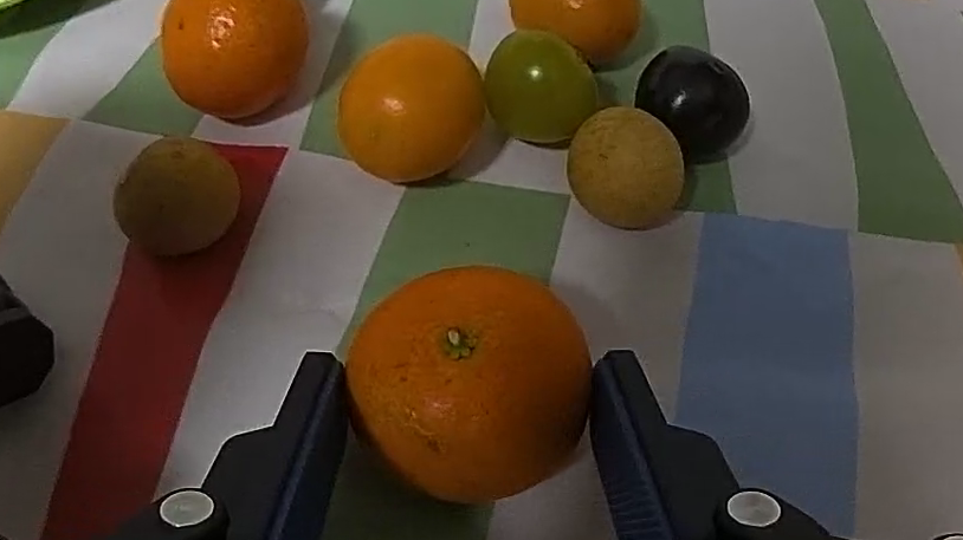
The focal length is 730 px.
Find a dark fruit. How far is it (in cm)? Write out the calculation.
Position in the image: (691, 91)
Endpoints: (654, 58), (736, 140)
Span in the image = √((736 − 654)² + (140 − 58)²) = 116 px
Actual span ≈ 2.8 cm
Depth = focal length × actual span ÷ span in the image = 730 × 2.8 ÷ 116 = 17.6 cm
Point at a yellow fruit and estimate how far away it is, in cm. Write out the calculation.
Position in the image: (625, 170)
Endpoints: (571, 141), (680, 195)
Span in the image = √((680 − 571)² + (195 − 141)²) = 122 px
Actual span ≈ 2.7 cm
Depth = focal length × actual span ÷ span in the image = 730 × 2.7 ÷ 122 = 16.2 cm
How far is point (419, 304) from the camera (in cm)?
11.6
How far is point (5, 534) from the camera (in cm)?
11.3
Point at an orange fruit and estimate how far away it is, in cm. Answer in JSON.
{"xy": [467, 373], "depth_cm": 10.7}
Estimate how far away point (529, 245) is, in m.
0.161
